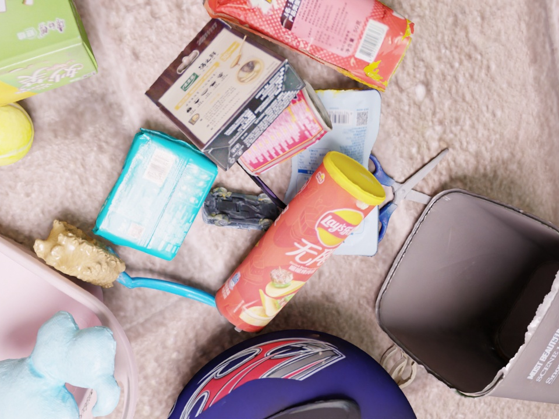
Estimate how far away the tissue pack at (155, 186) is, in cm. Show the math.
Edge pixels: (182, 140), (133, 248)
True span: about 12.5 cm
Span in the image = sqrt((182 - 133)^2 + (248 - 140)^2) = 119 px
Focal length: about 530 px
Depth = focal length * true span / span in the image = 530 * 12.5 / 119 = 55.7 cm
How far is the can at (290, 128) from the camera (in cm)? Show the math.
Edge pixels: (317, 94), (249, 173)
True span: about 10.7 cm
Span in the image = sqrt((317 - 249)^2 + (173 - 94)^2) = 104 px
Depth = focal length * true span / span in the image = 530 * 10.7 / 104 = 54.5 cm
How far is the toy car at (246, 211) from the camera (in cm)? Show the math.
Edge pixels: (203, 203), (279, 214)
True span: about 8.5 cm
Span in the image = sqrt((279 - 203)^2 + (214 - 203)^2) = 77 px
Depth = focal length * true span / span in the image = 530 * 8.5 / 77 = 58.5 cm
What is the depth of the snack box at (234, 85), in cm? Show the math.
Edge pixels: (264, 45), (184, 134)
True span: about 11.9 cm
Span in the image = sqrt((264 - 184)^2 + (134 - 45)^2) = 120 px
Depth = focal length * true span / span in the image = 530 * 11.9 / 120 = 52.6 cm
